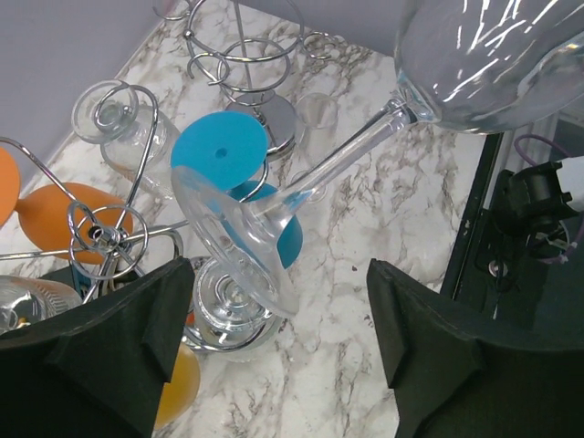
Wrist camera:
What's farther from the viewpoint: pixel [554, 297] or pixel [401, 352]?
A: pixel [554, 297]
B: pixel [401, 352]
A
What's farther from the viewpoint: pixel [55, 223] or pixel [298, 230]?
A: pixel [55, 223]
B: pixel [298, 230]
B
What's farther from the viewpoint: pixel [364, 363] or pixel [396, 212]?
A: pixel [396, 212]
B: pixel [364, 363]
A
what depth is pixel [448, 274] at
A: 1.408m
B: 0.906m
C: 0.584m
C
